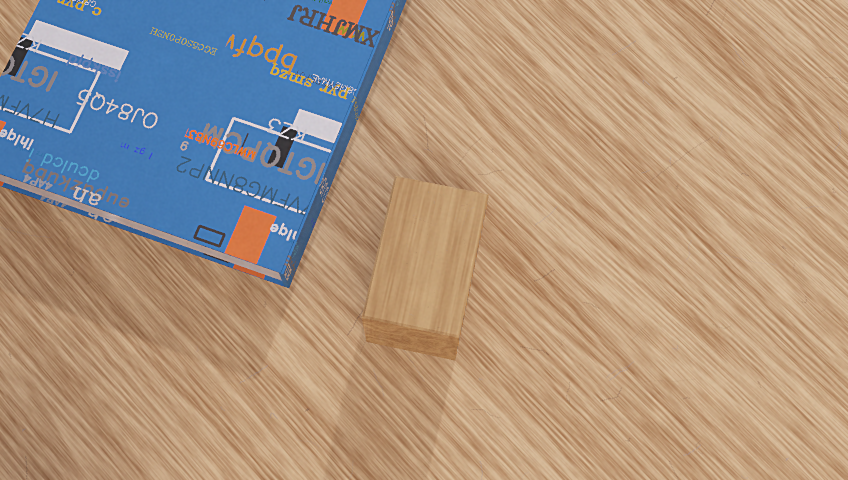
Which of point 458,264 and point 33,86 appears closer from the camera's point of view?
point 458,264

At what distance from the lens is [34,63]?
1.644 ft

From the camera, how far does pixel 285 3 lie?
0.510 meters

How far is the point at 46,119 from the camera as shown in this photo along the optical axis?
0.493m

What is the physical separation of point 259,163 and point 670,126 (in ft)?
0.610

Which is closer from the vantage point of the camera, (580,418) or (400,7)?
(580,418)

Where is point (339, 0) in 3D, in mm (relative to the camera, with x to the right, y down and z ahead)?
(-38, -107, 511)

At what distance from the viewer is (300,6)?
510 millimetres

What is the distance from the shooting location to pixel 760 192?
0.511 m

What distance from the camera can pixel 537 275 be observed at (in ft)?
1.638

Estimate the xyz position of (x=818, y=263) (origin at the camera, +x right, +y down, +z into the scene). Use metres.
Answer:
(0.173, 0.010, 0.502)

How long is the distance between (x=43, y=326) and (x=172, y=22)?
144 millimetres

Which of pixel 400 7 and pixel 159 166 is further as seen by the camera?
pixel 400 7

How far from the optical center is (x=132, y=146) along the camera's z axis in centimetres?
49.0

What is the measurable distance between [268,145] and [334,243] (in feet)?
0.169

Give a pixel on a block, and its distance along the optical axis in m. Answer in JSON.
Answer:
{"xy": [424, 267], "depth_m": 0.452}

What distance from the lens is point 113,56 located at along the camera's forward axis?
1.648ft

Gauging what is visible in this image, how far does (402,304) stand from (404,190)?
4.7 cm
